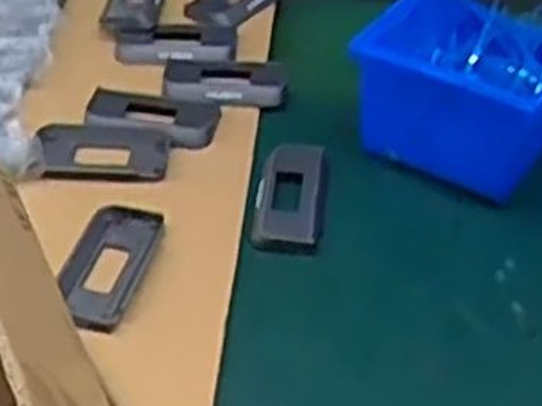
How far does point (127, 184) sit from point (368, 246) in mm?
134

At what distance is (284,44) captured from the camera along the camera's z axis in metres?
0.673

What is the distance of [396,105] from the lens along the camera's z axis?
1.764 feet

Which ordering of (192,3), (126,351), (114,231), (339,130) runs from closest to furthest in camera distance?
(126,351)
(114,231)
(339,130)
(192,3)

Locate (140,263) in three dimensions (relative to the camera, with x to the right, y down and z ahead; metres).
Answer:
(-0.065, 0.030, 0.516)

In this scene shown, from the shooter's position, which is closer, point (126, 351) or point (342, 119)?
point (126, 351)

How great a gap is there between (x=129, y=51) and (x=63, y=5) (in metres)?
0.068

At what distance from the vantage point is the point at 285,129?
59.6 centimetres

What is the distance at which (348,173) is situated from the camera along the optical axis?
0.565 metres

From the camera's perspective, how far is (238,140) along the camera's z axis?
588mm

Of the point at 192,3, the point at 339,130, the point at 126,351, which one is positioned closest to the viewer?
the point at 126,351

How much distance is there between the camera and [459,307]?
50.2cm

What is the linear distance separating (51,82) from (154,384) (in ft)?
0.774

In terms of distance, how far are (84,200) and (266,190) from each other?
0.319 ft

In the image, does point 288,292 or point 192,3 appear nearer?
point 288,292

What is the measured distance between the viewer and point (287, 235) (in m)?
0.527

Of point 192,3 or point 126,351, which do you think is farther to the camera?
point 192,3

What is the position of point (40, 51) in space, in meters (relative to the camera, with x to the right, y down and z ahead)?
(-0.142, -0.093, 0.635)

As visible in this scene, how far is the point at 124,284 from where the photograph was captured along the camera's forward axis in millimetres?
501

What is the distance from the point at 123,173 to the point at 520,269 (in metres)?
0.217

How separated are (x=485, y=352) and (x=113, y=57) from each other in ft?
0.985

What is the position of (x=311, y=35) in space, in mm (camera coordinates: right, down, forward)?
(27, -112, 684)

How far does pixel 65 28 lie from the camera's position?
2.158ft
